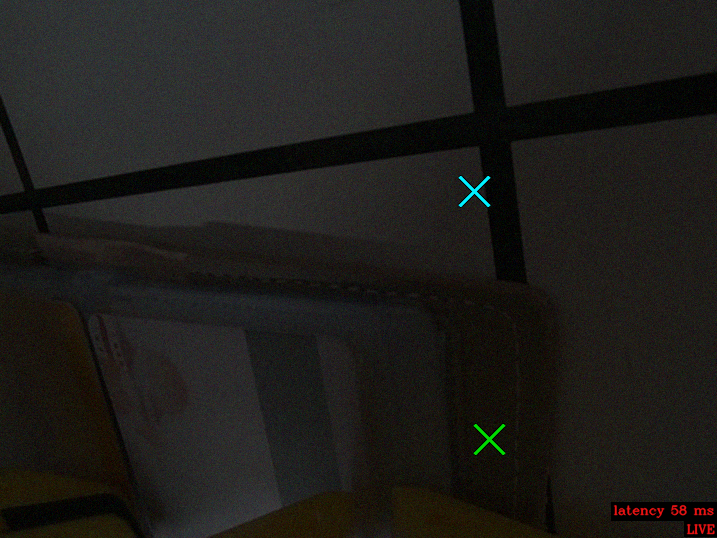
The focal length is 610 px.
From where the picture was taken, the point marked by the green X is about 8.2 cm away.
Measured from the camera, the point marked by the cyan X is 7.5 cm away.
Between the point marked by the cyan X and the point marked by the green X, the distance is 3.4 cm.
